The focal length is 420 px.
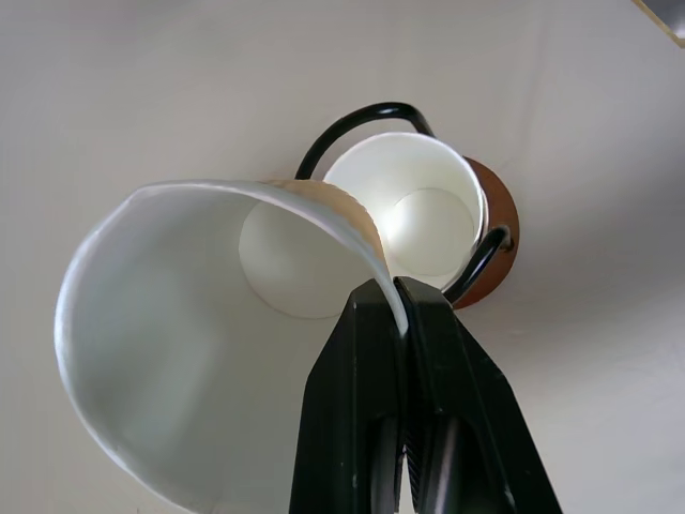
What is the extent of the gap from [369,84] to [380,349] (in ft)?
0.872

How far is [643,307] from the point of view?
24.1 cm

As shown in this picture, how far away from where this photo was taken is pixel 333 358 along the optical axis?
67 millimetres

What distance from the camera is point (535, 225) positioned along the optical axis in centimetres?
26.0

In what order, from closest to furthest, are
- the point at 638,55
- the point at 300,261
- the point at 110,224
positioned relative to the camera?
the point at 110,224 → the point at 300,261 → the point at 638,55

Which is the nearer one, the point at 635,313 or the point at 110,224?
the point at 110,224

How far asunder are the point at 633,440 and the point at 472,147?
200 mm

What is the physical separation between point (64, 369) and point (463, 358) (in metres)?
0.074

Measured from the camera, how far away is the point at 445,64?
0.277 metres

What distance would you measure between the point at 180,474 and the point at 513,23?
29.6cm

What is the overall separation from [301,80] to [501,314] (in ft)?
0.720

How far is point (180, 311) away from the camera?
0.384 ft

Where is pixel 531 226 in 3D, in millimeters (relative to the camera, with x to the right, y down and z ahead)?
(116, -20, 261)

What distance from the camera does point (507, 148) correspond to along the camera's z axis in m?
0.265

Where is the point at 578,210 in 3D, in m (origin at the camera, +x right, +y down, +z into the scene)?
(0.140, -0.029, 0.251)

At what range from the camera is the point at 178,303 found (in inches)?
4.57

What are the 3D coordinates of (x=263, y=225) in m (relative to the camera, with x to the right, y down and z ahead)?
(-0.028, -0.012, 0.150)

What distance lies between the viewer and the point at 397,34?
28.8 centimetres

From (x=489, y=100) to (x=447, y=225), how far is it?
0.287 feet

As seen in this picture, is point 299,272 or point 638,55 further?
point 638,55

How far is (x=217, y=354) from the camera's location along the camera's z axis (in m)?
0.126

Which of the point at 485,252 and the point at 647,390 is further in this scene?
the point at 647,390

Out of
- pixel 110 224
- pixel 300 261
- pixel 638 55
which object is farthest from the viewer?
pixel 638 55
